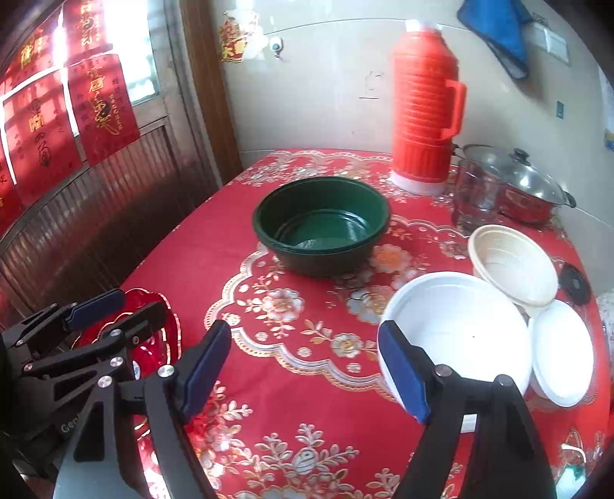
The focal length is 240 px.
The camera sees the spot at (304, 322) at a depth of 249 mm.
The spot at (272, 90) and the spot at (304, 322) are 660 mm apart.
The distance between the lens and the spot at (174, 88) is 484 mm.
The distance between the lens and the spot at (358, 323) is 240 mm.
